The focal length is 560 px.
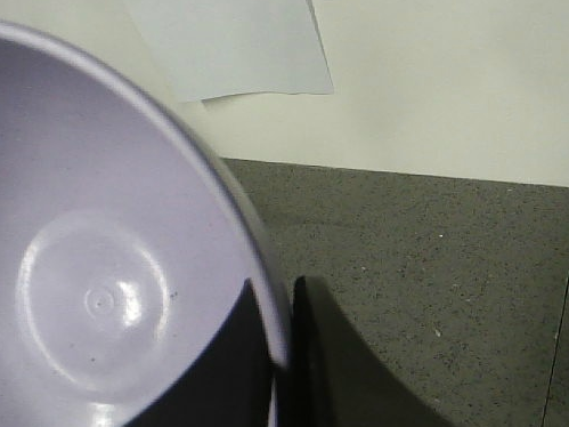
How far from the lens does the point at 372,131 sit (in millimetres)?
636

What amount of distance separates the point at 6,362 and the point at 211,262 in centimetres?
6.6

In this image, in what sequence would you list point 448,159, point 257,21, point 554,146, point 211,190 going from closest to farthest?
point 211,190 < point 554,146 < point 257,21 < point 448,159

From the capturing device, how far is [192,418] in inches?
2.73

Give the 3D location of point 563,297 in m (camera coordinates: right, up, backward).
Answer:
(0.240, -0.072, -0.493)

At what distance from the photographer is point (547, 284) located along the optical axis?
506mm

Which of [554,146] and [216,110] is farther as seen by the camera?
[216,110]

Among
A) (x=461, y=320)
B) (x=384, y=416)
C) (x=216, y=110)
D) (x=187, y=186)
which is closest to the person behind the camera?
(x=384, y=416)

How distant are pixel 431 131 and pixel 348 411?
0.557 m

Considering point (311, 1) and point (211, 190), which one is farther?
point (311, 1)

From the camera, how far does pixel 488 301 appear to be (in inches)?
20.17

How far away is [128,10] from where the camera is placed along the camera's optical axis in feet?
2.062

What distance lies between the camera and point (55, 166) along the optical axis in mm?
136

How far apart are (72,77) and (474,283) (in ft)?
1.564

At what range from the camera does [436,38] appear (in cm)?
51.0

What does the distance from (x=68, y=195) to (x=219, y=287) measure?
0.149ft

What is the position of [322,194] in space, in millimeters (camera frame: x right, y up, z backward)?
(46, 23, -683)

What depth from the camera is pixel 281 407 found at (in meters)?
0.091

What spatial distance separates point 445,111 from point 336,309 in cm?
50.5

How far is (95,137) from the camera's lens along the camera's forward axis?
0.421 ft

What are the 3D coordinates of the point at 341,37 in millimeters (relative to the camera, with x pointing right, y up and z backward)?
(57, 177, -557)

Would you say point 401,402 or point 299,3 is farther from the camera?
point 299,3

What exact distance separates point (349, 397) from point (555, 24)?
1.531 feet
